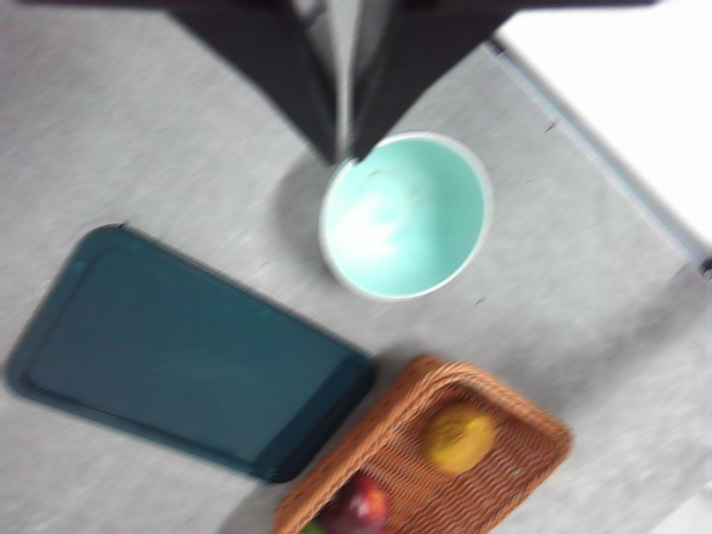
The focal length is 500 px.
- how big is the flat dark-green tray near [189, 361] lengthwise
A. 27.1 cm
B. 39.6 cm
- A.
